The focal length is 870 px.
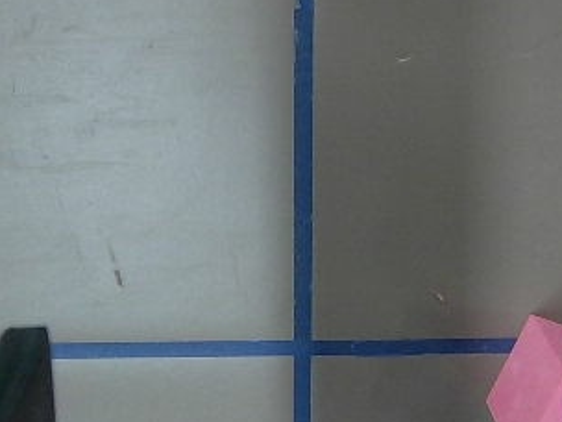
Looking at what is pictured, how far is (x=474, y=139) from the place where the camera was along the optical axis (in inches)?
17.85

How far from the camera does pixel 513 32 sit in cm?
43.4

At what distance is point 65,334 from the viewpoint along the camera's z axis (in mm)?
489

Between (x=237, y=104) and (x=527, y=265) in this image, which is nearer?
(x=237, y=104)

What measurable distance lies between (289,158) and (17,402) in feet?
1.107

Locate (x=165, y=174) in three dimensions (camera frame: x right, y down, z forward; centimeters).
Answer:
(-6.1, -1.9, 45.7)

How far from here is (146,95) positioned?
0.441 metres

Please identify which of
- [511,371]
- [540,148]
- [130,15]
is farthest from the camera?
[511,371]

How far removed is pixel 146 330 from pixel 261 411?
82 mm

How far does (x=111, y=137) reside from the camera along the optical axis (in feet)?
1.473

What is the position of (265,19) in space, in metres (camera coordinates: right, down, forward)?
(-0.008, -0.096, 0.429)

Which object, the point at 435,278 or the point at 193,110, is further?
the point at 435,278

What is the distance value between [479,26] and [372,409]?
0.224m

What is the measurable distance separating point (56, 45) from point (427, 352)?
0.864ft

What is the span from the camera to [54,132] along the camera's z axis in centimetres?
44.7

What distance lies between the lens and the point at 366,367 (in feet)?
1.638

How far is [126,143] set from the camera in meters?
0.450

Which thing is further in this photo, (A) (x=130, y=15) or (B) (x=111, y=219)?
(B) (x=111, y=219)

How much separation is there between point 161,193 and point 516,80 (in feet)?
0.635

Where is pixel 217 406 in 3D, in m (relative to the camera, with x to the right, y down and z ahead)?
(-0.037, 0.111, 0.507)

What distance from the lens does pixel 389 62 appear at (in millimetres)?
438

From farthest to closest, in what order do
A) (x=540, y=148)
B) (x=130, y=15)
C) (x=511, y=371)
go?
(x=511, y=371) > (x=540, y=148) > (x=130, y=15)

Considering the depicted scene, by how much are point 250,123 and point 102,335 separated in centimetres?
14.9
